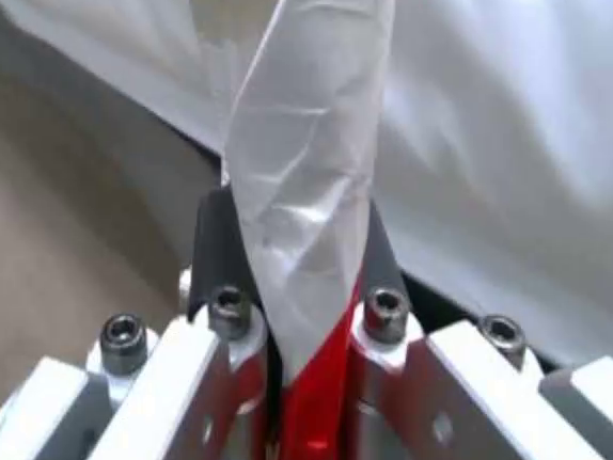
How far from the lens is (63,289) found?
2.335 ft

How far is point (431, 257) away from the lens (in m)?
0.386

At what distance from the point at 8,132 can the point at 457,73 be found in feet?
2.676

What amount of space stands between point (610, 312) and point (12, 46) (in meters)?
0.956

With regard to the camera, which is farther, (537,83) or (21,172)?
(21,172)

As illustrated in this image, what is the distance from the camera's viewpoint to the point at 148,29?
0.475 meters

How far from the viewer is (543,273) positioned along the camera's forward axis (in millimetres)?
340

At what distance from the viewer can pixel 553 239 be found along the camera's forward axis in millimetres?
326

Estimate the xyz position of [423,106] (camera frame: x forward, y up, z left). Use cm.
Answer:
(34.3, 6.0, -7.3)

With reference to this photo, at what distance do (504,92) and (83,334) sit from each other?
0.575m

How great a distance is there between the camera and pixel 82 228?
2.555 ft

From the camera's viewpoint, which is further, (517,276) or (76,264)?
(76,264)

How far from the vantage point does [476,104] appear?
324mm

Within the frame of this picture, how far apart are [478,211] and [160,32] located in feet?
0.982

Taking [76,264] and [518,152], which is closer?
[518,152]

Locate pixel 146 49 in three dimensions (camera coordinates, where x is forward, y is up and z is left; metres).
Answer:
(0.492, 0.134, 0.157)

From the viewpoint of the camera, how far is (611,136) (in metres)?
0.291

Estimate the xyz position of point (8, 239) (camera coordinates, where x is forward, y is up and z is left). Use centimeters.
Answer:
(73.7, -1.2, 45.0)

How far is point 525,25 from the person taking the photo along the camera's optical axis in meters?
0.300

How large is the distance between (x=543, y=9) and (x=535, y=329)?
15.2cm

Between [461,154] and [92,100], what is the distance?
68.6 cm
